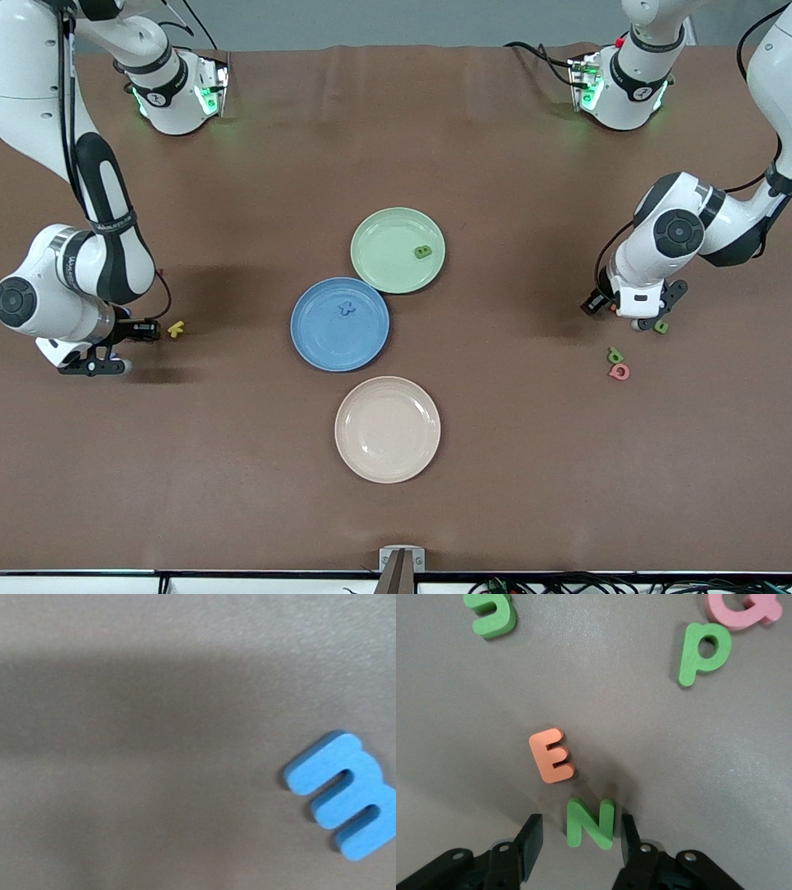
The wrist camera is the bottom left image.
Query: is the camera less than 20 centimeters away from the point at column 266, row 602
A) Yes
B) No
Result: A
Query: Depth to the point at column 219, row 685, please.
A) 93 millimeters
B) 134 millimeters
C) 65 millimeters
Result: B
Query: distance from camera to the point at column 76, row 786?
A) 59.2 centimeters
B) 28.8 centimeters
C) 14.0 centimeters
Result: C
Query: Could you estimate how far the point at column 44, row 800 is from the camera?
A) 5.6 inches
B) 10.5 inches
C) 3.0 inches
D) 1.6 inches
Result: A
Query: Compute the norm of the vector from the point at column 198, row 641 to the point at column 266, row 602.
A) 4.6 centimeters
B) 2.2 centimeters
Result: B
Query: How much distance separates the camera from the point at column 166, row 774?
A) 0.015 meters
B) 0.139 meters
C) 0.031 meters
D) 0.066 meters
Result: B
